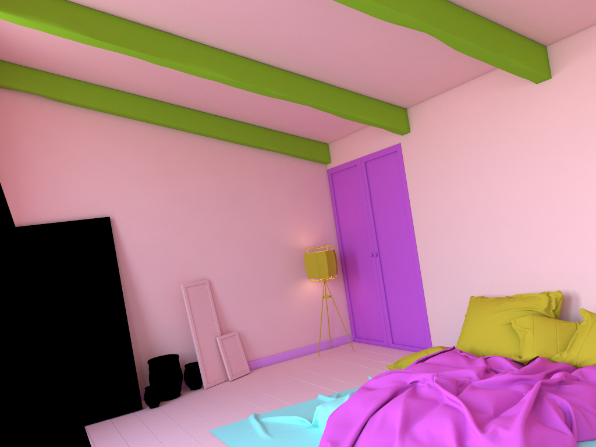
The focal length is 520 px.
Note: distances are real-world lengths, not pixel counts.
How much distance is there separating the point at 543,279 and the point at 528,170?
1.02 meters

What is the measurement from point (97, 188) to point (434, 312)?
424 cm

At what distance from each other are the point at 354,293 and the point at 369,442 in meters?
4.23

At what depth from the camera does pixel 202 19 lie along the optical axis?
14.7 ft

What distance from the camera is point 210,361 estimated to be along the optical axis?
249 inches

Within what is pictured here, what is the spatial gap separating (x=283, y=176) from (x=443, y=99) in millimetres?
2577

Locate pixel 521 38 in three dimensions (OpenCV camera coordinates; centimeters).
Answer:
(186, -160, 431)

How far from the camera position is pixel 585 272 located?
4400 mm

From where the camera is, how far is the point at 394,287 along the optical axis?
666cm

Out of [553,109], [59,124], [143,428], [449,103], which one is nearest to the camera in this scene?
[553,109]

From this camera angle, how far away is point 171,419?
17.1 feet

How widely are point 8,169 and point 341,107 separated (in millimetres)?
3714

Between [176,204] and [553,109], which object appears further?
[176,204]

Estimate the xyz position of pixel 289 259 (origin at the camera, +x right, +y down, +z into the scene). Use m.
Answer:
(-0.12, 0.43, 7.24)

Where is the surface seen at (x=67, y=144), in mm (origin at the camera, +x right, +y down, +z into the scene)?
(-2677, -991, 5987)

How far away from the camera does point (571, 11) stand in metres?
3.94

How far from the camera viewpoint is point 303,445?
13.2 ft

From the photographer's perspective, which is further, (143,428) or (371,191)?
(371,191)

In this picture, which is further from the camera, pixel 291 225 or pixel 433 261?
pixel 291 225

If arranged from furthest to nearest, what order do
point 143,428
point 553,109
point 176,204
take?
point 176,204 > point 143,428 > point 553,109

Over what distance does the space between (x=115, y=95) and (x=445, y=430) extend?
5182mm

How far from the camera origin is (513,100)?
4809mm

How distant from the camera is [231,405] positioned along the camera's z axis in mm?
5353
